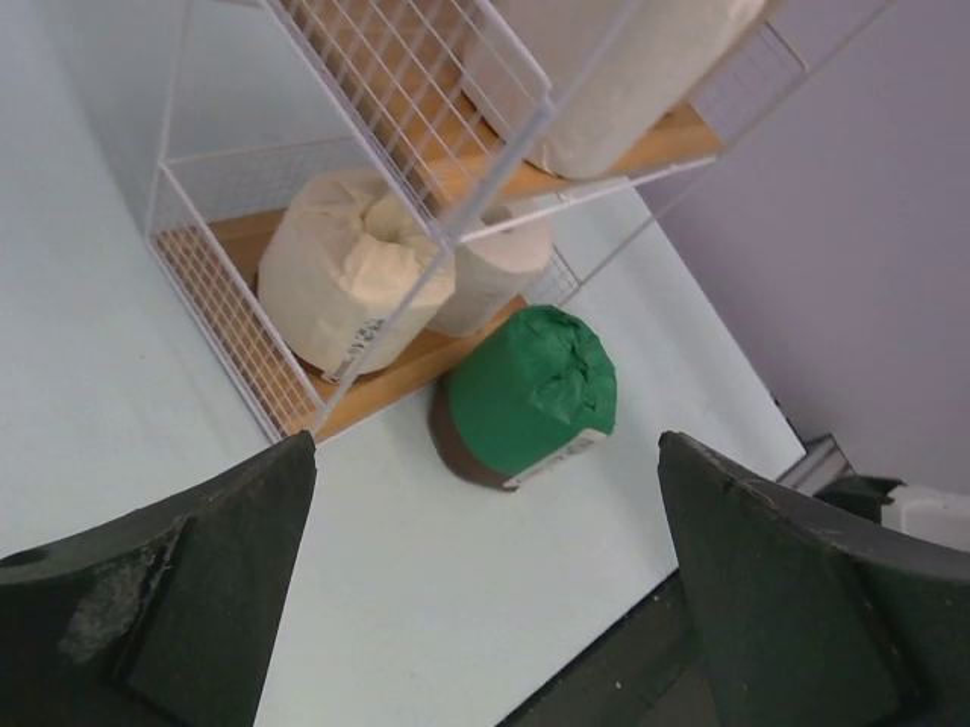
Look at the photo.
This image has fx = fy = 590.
Input: Suppose the bare white roll near (349,250) and the green roll near (531,400) trade spots. Would the bare white roll near (349,250) then be the one farther right in the image?
Output: yes
Input: A hand sweeping in sideways from the right side of the frame would come level with which one first, the bare white roll near (349,250) or the green roll near (531,400)?
Output: the green roll
